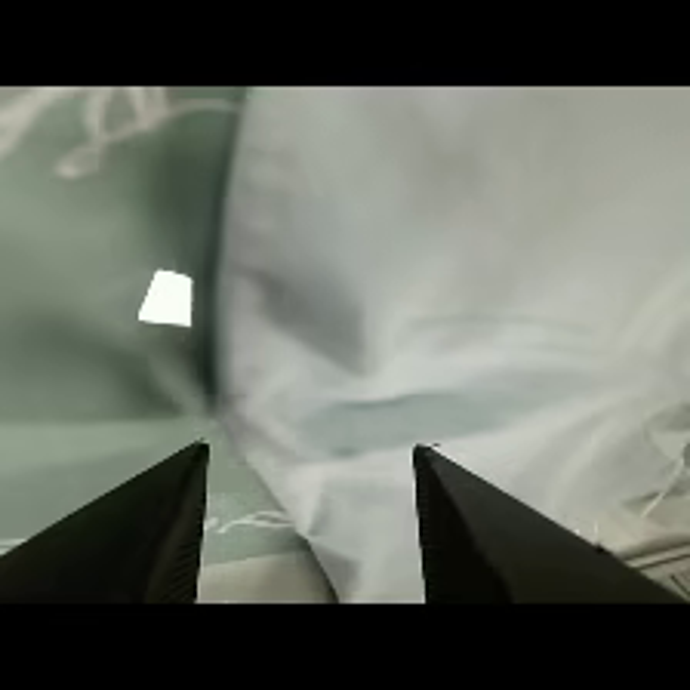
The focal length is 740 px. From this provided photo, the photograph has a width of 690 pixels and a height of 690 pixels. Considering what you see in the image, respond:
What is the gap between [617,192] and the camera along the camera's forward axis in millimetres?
202

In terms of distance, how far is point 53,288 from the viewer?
141mm

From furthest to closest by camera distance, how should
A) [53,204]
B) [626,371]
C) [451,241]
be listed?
[626,371] → [451,241] → [53,204]

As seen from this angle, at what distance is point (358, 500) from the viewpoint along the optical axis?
24.7 cm

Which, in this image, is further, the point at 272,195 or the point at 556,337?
the point at 556,337

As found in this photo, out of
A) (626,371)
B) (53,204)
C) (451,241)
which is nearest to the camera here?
(53,204)

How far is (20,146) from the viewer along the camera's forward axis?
121 millimetres

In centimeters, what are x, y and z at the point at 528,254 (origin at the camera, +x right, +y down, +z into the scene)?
(5.6, -2.8, 20.1)

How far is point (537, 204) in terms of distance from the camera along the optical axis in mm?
190

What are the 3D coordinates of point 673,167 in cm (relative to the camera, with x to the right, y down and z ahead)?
(10.0, -5.4, 21.1)

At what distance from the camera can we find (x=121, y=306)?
0.15 meters

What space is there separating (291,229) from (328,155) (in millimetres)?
18

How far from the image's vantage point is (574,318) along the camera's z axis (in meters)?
0.23

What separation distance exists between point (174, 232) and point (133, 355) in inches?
1.24

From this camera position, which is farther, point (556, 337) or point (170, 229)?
point (556, 337)

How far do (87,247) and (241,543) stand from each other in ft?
0.41

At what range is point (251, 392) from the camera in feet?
0.61

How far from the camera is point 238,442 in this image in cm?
19.7

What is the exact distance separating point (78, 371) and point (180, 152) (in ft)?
0.17

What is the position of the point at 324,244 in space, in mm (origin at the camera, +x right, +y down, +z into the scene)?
(1, -25, 164)

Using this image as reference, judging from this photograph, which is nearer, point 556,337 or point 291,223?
point 291,223

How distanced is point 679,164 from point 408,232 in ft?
0.31
